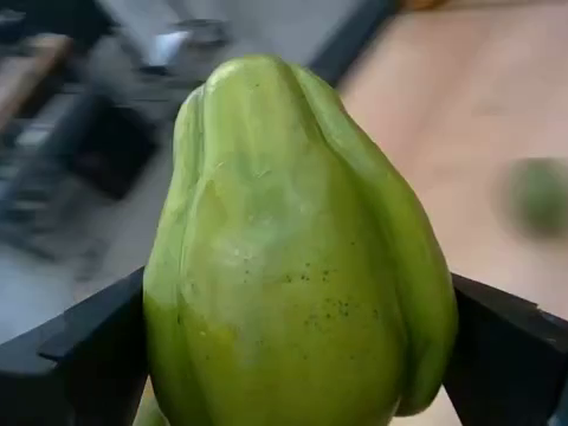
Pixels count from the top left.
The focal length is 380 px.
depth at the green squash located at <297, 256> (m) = 0.068
